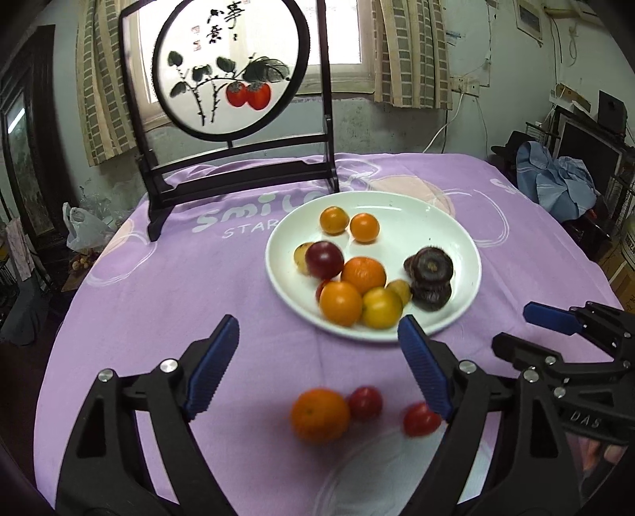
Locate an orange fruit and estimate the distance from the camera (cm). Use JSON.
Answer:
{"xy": [319, 414], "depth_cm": 13.9}

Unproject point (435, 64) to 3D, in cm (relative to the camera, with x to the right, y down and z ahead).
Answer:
(44.1, -70.1, 63.0)

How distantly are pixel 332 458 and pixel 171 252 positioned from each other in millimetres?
343

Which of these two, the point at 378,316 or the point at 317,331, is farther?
the point at 317,331

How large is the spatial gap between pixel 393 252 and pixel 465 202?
0.194m

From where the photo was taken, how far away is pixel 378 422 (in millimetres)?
155

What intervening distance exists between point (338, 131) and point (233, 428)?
1.043m

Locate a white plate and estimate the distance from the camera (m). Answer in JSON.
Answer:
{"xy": [448, 222], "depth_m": 0.301}

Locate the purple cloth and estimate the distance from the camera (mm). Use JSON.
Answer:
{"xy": [158, 297], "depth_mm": 259}

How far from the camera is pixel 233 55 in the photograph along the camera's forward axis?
0.260 meters

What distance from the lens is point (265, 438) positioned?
15.0cm

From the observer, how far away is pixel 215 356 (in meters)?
0.086

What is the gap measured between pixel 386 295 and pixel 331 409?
10.4 centimetres

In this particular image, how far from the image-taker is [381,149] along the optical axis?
1013 millimetres

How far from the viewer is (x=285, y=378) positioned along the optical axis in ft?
0.628

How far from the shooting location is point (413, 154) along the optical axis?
0.516 metres

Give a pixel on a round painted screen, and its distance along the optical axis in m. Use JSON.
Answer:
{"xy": [226, 67], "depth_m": 0.275}

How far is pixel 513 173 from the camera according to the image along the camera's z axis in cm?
81.3

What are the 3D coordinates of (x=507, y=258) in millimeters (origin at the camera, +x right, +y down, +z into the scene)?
(263, 10, 262)

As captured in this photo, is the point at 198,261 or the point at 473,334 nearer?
the point at 473,334

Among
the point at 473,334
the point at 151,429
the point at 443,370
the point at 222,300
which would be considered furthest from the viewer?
the point at 222,300
